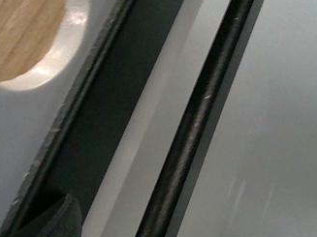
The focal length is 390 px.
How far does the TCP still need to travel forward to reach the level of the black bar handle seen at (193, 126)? 0.008 m
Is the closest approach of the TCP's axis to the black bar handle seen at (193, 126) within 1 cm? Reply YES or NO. NO
